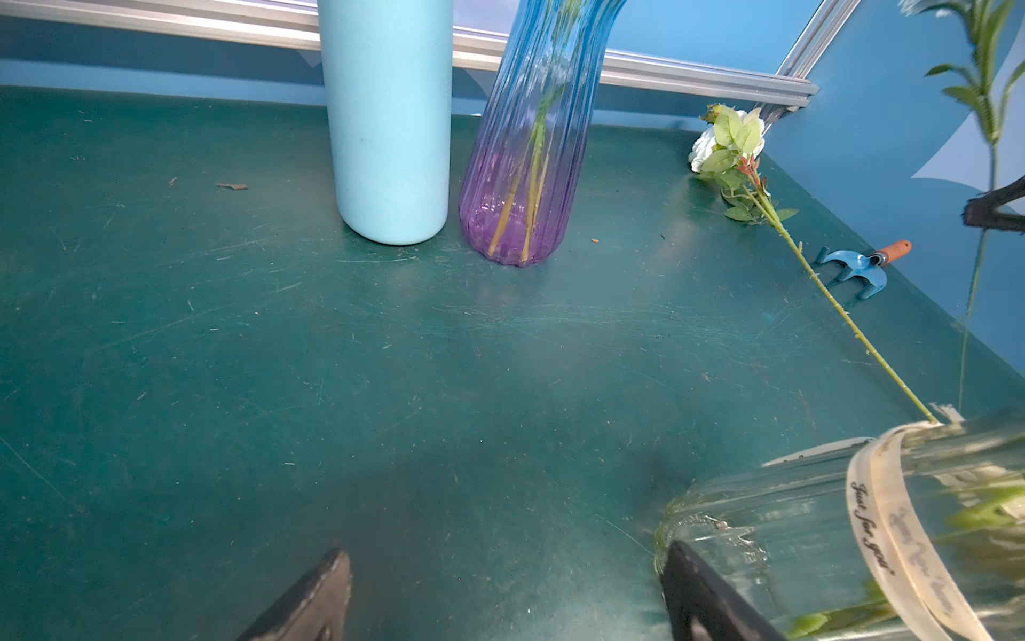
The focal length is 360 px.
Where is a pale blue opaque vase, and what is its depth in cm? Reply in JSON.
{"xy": [386, 41], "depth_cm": 20.6}
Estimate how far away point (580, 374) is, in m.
0.28
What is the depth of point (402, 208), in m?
0.28
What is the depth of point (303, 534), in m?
0.19
